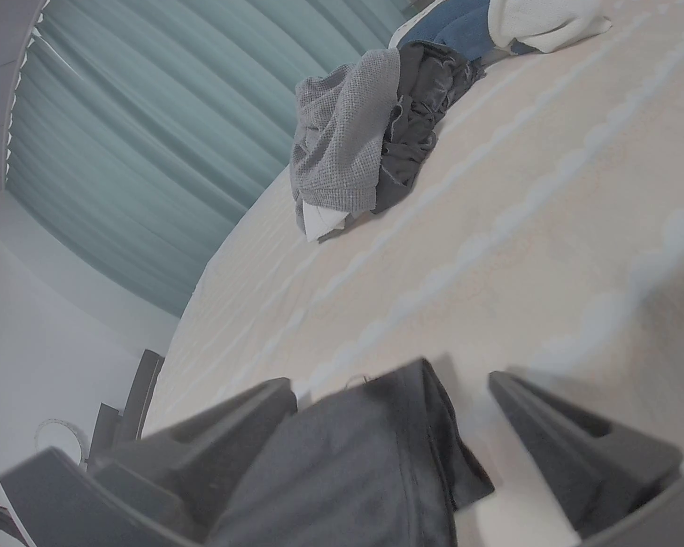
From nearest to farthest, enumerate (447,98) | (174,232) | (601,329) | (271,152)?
(601,329) → (447,98) → (271,152) → (174,232)

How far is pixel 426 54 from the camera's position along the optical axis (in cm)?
21.4

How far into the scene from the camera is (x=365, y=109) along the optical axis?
7.87 inches

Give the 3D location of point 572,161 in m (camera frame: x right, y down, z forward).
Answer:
(0.135, -0.066, 0.095)

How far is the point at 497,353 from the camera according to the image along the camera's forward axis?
0.09 m

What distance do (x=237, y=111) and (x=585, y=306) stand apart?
1.63 meters

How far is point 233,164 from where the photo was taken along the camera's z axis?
4.632 feet

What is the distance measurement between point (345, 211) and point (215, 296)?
61.9cm

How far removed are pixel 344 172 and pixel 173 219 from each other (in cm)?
195.0

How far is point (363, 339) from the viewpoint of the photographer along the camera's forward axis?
0.16 metres

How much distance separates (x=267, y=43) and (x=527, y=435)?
160.2 cm

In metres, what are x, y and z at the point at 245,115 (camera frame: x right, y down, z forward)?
(-0.586, -0.885, 1.215)

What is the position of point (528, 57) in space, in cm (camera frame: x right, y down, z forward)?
(21.1, -25.7, 16.8)

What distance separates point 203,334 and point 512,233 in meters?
0.67

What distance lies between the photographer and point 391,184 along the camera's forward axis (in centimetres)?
20.7

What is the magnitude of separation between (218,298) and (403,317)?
620 millimetres

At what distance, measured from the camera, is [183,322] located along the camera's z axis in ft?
3.50

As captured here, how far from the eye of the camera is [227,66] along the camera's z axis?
1016 millimetres

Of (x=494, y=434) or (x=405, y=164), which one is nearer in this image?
(x=494, y=434)

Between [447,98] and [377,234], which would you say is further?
[447,98]

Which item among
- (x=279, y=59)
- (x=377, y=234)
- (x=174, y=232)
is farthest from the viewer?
(x=174, y=232)

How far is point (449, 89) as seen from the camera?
0.23 metres

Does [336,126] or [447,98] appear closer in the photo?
[336,126]
